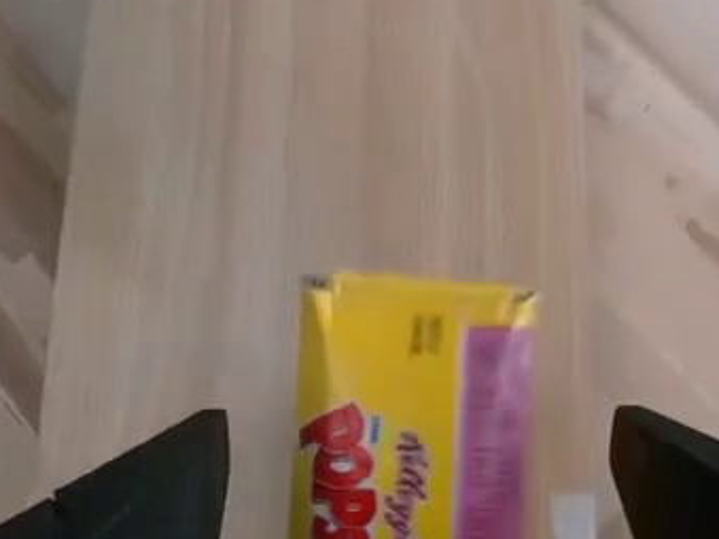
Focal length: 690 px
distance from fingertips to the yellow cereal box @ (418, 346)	15 mm.
